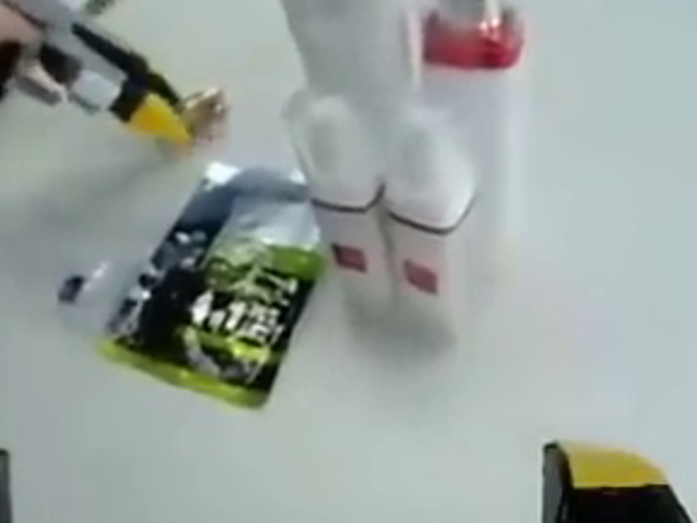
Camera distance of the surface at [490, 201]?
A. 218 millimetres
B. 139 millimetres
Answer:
A
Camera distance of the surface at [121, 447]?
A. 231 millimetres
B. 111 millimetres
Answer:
A
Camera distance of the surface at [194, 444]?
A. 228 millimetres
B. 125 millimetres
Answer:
A
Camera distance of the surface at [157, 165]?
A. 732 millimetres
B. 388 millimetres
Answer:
B
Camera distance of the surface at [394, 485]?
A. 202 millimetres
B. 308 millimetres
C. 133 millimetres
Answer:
A
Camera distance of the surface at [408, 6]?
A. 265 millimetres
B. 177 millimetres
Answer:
B
